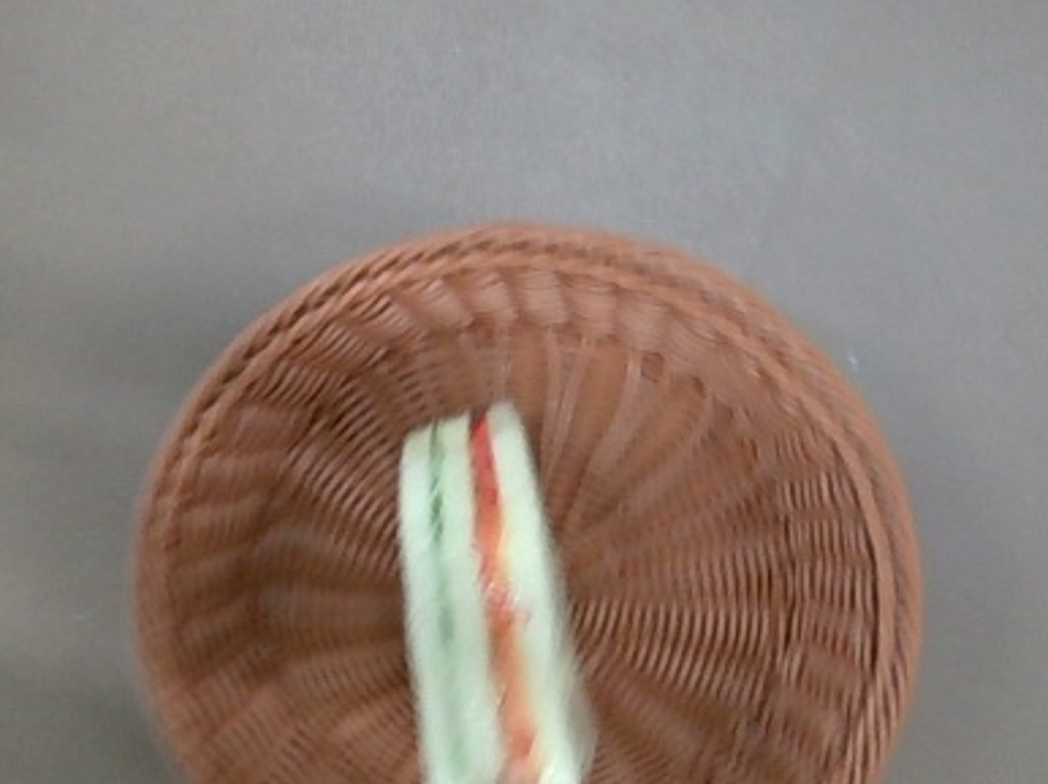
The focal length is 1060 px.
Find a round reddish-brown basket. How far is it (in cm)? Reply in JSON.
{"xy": [718, 476], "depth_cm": 40.9}
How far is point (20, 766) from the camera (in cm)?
47.0
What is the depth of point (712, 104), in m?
0.390
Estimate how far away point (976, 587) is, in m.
0.427
